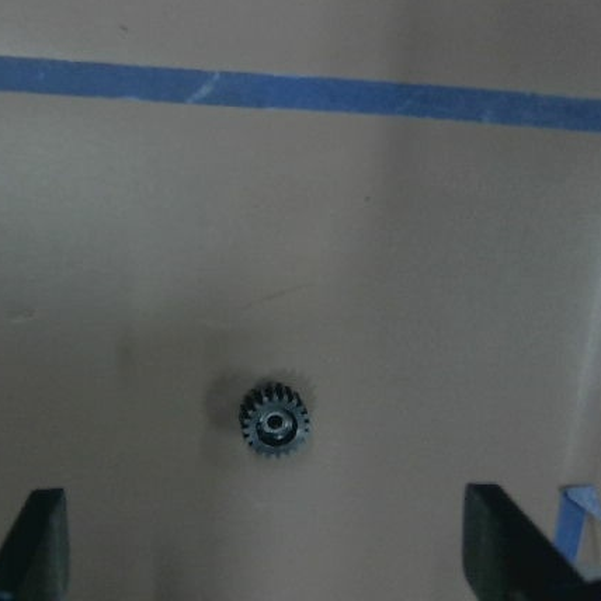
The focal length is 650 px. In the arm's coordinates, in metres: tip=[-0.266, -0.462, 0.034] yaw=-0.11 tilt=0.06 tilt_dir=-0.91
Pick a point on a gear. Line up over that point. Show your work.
Gear: at (273, 417)
Going straight down, the gripper lands at: (243, 422)
Offset right in the image: about 0.010 m
Offset up in the image: about 0.000 m
Image right, in the arm's axes = (cos(yaw), sin(yaw)) = (cos(-0.11), sin(-0.11)) = (0.994, -0.110)
Image up, in the arm's axes = (-sin(yaw), cos(yaw)) = (0.110, 0.994)
Move = offset right * image right + offset up * image up = 0.010 * (0.994, -0.110) + 0.000 * (0.110, 0.994) = (0.010, -0.001) m
New position = tip + move = (-0.266, -0.462) + (0.010, -0.001) = (-0.256, -0.463) m
Length of the move = sqrt(0.010^2 + (-0.001)^2) = 0.010 m
Already lined up (within 0.02 m)? 0.010 < 0.02, so yes
